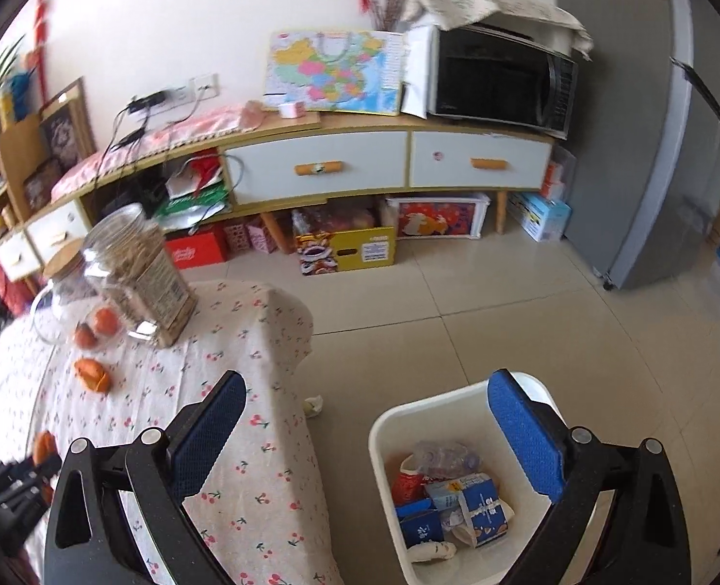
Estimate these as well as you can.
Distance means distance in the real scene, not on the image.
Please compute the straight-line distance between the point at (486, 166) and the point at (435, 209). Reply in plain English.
The real-world distance between the point at (486, 166) and the point at (435, 209) is approximately 21.9 cm.
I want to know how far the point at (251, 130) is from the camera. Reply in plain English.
The point at (251, 130) is at a depth of 63.2 cm.
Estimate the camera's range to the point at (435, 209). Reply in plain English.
The depth at the point at (435, 209) is 90.6 cm.
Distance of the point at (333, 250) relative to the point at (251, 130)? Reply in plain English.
distance from the point at (251, 130) to the point at (333, 250) is roughly 39.3 cm
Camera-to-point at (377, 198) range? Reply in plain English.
The distance from the camera to the point at (377, 198) is 94.9 cm.
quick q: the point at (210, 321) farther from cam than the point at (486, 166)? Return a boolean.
False
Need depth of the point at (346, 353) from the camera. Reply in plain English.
The camera is separated from the point at (346, 353) by 67.2 cm.
